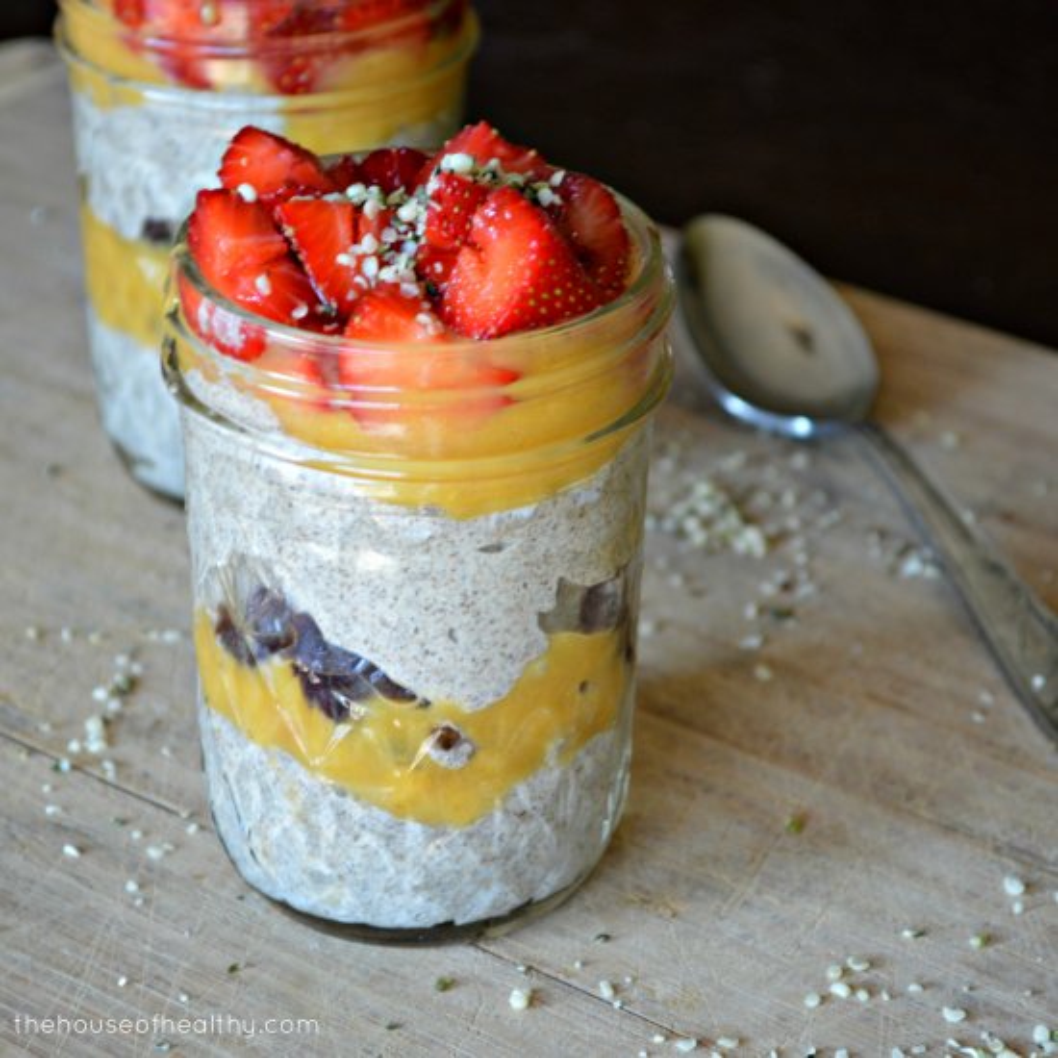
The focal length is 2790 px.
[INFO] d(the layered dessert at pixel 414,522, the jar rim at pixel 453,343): 1.2 inches.
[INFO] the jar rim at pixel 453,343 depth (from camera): 17.3 inches.
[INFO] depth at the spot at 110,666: 22.2 inches.
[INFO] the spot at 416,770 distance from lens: 18.7 inches.
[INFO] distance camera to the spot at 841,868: 20.4 inches.
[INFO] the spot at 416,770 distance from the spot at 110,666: 4.4 inches.
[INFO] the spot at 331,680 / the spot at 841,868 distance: 4.4 inches.
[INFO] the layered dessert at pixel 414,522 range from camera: 17.7 inches.
